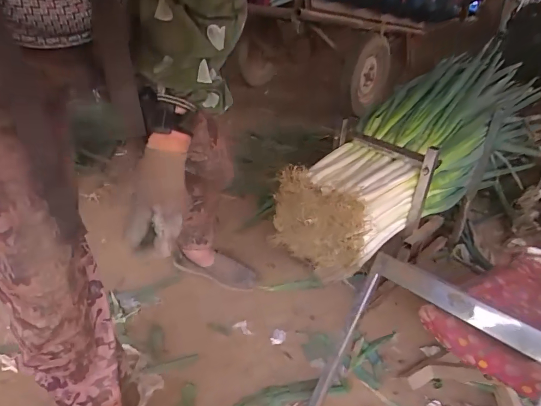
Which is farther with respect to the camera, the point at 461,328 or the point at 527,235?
the point at 527,235

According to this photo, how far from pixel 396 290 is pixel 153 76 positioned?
0.936 metres

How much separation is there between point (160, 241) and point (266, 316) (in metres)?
0.664

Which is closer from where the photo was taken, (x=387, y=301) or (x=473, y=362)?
(x=473, y=362)

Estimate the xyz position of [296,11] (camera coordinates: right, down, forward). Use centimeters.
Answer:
(11.2, -83.6, 174.5)

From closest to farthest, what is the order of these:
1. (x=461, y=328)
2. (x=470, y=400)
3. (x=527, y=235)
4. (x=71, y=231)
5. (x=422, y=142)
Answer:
(x=71, y=231), (x=461, y=328), (x=470, y=400), (x=422, y=142), (x=527, y=235)

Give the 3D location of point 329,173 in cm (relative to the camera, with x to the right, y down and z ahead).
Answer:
(16.2, -8.2, 111.4)

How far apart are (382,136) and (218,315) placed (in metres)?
0.687

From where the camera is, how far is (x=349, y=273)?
3.179 feet

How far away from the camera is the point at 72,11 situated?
42.5 centimetres

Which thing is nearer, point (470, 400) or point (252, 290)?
point (470, 400)

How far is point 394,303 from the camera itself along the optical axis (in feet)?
3.723

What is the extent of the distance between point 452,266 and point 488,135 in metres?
0.398

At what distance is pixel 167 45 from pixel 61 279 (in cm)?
32.5

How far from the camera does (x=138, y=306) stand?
3.514 ft

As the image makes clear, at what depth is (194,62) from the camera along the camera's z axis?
0.440 meters

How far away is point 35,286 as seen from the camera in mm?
484

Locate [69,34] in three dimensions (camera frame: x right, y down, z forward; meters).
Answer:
(-0.233, -0.196, 0.455)

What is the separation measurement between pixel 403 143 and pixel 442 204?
0.689 feet

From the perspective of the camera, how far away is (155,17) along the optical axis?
442 millimetres

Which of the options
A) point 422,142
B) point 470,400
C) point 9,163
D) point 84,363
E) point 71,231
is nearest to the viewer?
point 9,163

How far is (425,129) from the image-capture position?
1.131m

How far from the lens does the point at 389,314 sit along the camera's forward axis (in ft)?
3.692
